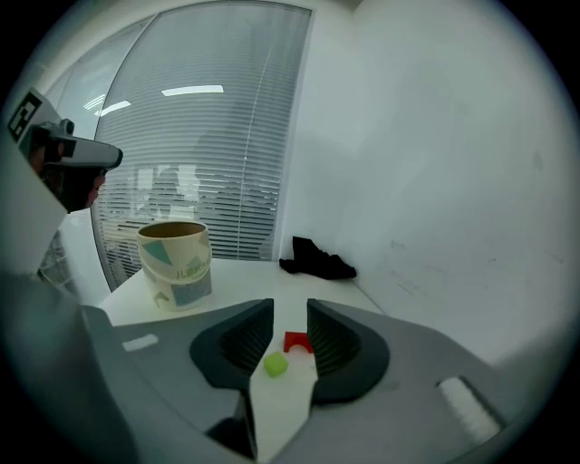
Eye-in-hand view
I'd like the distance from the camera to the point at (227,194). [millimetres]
Estimated at 540 mm.
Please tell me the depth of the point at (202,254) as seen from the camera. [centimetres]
Depth: 29.6 cm.
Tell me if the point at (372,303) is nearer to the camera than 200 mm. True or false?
False
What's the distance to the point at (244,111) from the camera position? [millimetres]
About 467 mm.
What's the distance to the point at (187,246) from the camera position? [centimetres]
Somewhere near 24.8 cm.
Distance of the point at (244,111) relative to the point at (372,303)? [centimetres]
About 90.1 cm.
